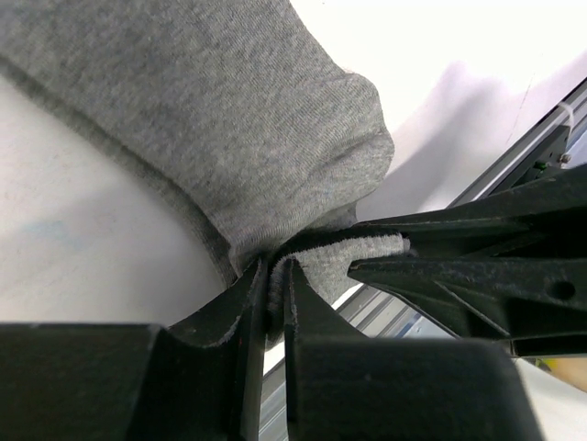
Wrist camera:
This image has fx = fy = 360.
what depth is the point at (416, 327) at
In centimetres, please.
29.6
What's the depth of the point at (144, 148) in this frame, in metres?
0.110
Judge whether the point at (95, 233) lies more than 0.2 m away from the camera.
No.
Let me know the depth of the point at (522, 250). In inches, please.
6.2
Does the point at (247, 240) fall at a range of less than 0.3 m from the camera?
Yes.
